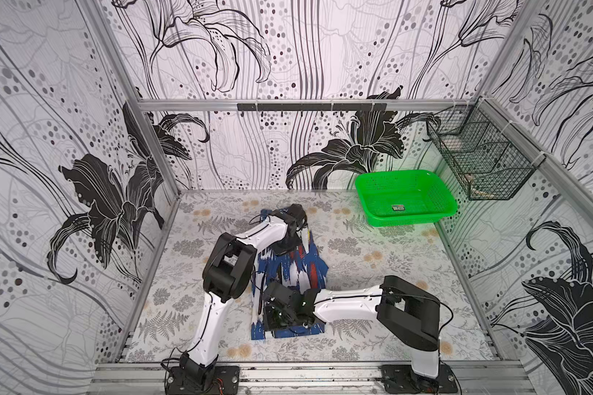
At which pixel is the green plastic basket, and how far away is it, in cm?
(385, 200), 118.5 cm
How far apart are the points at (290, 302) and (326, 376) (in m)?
0.279
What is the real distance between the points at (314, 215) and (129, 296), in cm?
76.1
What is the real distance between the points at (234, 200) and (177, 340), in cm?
60.1
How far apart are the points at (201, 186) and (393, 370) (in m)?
1.045
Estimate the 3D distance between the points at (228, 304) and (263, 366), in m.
0.314
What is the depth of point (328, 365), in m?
0.786
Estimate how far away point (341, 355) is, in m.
0.797
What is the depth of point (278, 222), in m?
0.743
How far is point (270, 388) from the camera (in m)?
0.742
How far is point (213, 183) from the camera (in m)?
1.241
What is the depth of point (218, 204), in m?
1.190
